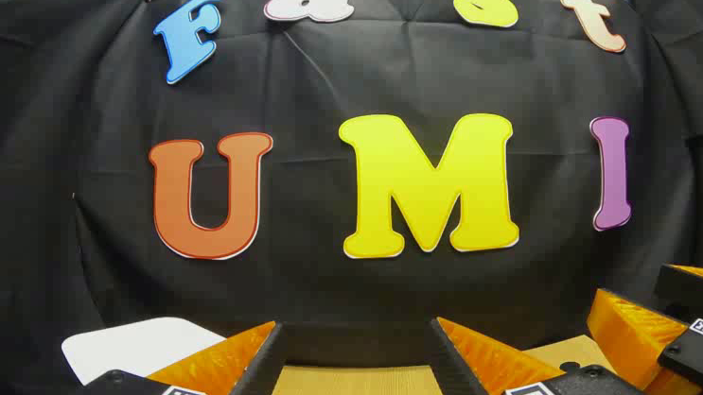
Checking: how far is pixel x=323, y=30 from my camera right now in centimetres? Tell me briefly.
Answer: Looks like 58.9 cm.
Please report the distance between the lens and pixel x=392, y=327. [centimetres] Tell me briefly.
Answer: Around 54.7 cm.
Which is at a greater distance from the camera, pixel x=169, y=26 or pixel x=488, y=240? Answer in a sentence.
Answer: Pixel x=169, y=26 is farther.
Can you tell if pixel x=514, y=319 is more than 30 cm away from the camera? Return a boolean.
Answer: True
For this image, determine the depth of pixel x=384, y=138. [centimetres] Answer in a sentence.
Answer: It's roughly 54.3 cm from the lens.
